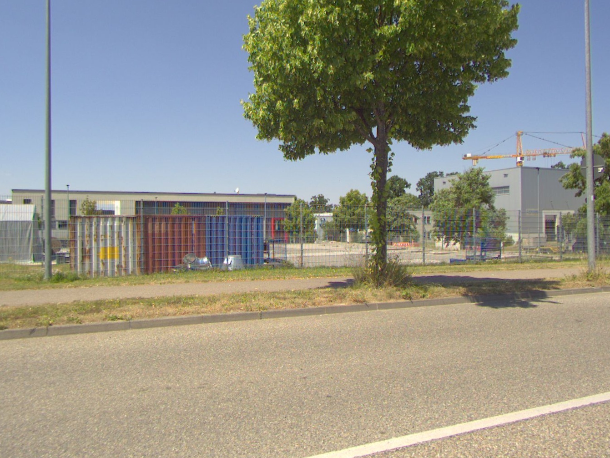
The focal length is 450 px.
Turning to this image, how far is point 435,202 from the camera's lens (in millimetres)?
48139

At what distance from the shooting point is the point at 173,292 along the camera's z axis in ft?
26.5

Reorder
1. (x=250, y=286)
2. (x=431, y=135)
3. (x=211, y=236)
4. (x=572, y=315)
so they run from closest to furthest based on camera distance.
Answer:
(x=572, y=315)
(x=250, y=286)
(x=431, y=135)
(x=211, y=236)

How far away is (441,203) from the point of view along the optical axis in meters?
47.0

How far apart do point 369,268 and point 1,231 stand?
3173 cm

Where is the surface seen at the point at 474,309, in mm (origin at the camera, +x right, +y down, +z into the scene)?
(2738, 1259, 7585)

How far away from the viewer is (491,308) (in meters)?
7.72

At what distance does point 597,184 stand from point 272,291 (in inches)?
1383

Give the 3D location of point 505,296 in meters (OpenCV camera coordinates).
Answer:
(3.85, 1.23, 9.03)

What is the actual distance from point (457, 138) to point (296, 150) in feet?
13.7

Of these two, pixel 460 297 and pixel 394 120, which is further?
pixel 394 120

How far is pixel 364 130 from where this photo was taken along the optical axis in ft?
31.1

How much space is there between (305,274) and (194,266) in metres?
3.36

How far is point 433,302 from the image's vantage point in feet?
26.7

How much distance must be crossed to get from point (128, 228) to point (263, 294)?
10.2m

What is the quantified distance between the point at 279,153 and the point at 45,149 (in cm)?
581

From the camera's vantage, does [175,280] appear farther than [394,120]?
Yes

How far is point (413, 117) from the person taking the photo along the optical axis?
9.99 meters

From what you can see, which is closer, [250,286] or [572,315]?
[572,315]

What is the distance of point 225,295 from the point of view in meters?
7.56

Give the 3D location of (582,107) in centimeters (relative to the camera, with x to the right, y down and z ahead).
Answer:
(674, -286, 1145)

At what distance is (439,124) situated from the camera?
9998 millimetres

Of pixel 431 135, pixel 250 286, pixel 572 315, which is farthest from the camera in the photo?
pixel 431 135
